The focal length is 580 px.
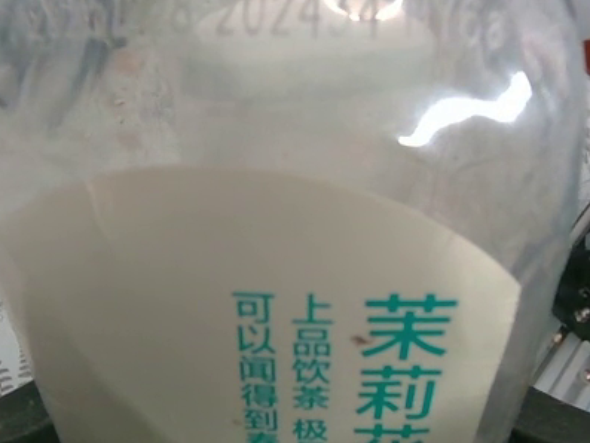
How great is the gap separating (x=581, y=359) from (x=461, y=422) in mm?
456

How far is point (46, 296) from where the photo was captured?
6.4 centimetres

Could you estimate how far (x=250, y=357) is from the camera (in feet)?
0.208

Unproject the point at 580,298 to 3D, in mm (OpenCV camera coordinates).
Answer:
(238, 64, 489)

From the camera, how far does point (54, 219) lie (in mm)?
61

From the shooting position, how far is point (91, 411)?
0.070 m

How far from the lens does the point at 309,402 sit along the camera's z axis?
6.6 cm

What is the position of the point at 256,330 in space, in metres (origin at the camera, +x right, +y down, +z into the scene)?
(-0.004, 0.012, 0.062)

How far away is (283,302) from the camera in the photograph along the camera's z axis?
60 mm

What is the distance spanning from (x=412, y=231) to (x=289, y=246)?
0.49 inches

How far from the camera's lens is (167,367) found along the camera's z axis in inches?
2.55

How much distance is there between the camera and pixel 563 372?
45.3 centimetres

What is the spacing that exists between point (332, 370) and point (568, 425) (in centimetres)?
3.6

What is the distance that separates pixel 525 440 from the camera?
6.8cm

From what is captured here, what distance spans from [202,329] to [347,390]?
1.8 cm

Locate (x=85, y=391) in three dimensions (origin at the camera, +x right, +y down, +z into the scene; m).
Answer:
(-0.025, 0.021, 0.069)
